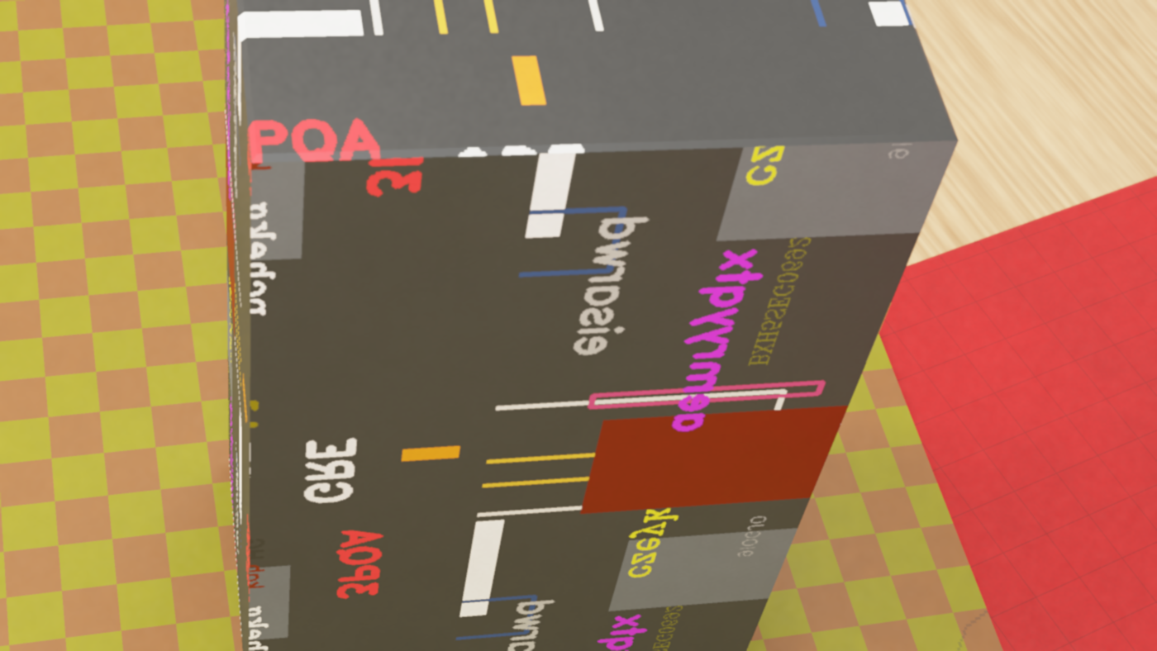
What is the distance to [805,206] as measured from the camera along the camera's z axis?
27.8cm

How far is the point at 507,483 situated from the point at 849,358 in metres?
0.060

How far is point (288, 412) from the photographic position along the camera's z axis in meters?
0.298

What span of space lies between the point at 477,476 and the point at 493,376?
0.028m

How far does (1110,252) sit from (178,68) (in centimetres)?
23.9

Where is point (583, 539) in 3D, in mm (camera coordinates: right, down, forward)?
(1, 37, 342)

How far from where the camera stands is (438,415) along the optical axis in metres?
0.305

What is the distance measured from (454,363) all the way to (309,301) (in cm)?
2.8

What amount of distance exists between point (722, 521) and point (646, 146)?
102 mm

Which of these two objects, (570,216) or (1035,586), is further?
(1035,586)

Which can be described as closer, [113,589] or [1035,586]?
[113,589]

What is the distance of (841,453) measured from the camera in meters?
0.444

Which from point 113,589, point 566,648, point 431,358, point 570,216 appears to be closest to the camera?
point 570,216

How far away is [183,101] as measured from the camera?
0.483 meters

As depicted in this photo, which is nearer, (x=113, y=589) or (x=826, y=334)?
(x=826, y=334)

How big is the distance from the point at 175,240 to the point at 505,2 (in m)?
0.200

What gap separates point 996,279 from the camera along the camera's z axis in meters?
0.484

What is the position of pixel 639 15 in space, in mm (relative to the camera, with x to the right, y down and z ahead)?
(9, -44, 278)

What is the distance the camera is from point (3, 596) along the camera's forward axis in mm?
394

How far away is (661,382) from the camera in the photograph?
0.308 metres

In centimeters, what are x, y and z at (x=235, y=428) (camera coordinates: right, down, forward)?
(-6.4, 1.9, 36.5)

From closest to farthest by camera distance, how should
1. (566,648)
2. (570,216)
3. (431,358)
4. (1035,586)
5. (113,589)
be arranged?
(570,216), (431,358), (566,648), (113,589), (1035,586)

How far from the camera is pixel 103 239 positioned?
454 millimetres
